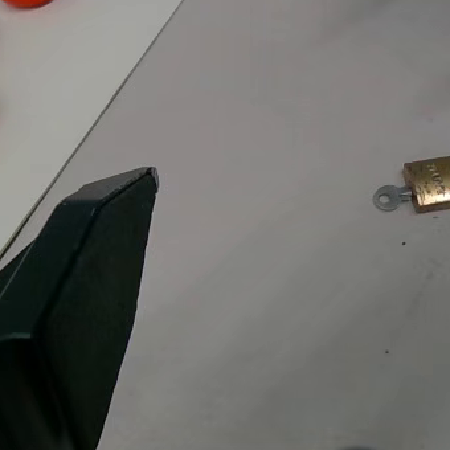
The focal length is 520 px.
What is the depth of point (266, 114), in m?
0.265
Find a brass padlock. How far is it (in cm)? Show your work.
Location: (436, 185)
Edge pixels: (432, 158), (439, 209)
Size in pixels = √((439 - 432)² + (209 - 158)²) = 51 px
True size ≈ 2.4 cm
Distance from the camera = focal length · true size / size in pixels = 520 · 2.4 / 51 = 24.5 cm
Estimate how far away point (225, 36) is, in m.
0.301
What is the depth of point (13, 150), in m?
0.260
